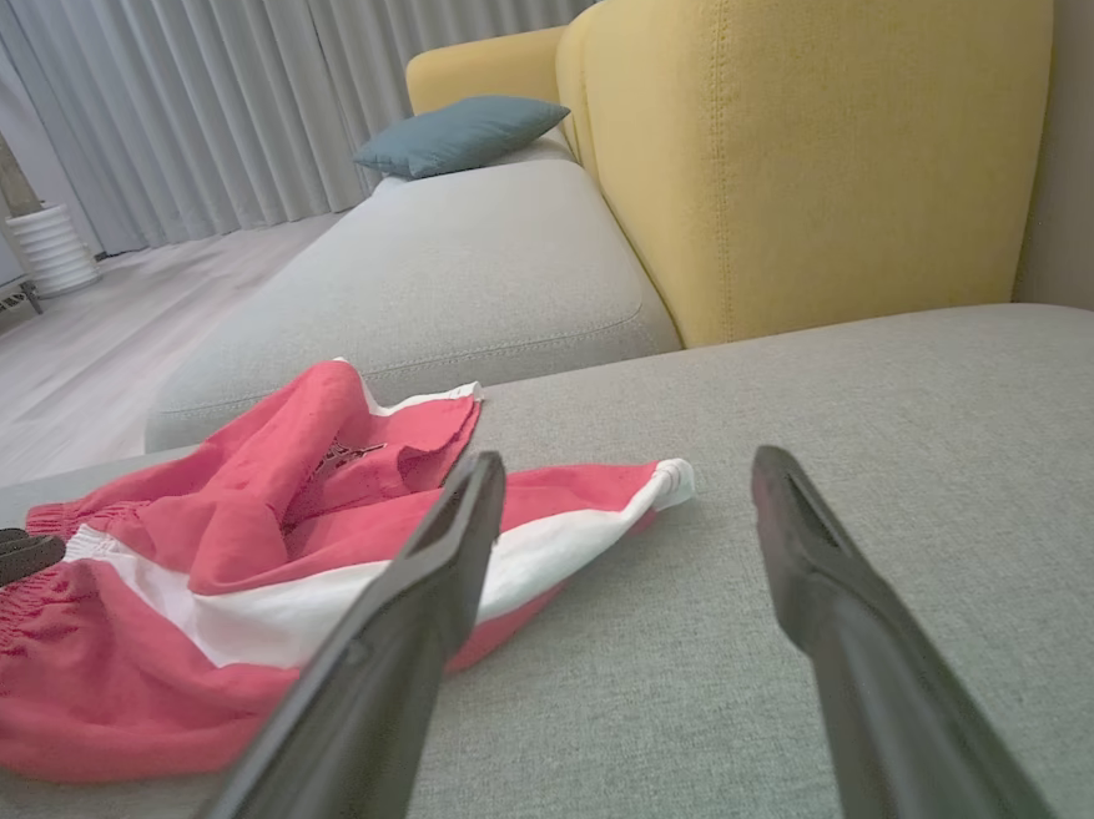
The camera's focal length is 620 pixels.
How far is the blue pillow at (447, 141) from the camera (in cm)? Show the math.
Physical size ≈ 52.0 cm
Edges: (372, 168), (554, 104)
Size in the image = sqrt((554 - 372)^2 + (168 - 104)^2) = 193 px
Distance from the camera = focal length * physical size / size in the image = 620 * 52.0 / 193 = 167.0 cm
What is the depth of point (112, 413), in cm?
145.7
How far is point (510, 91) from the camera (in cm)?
249.2
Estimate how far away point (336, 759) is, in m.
0.063
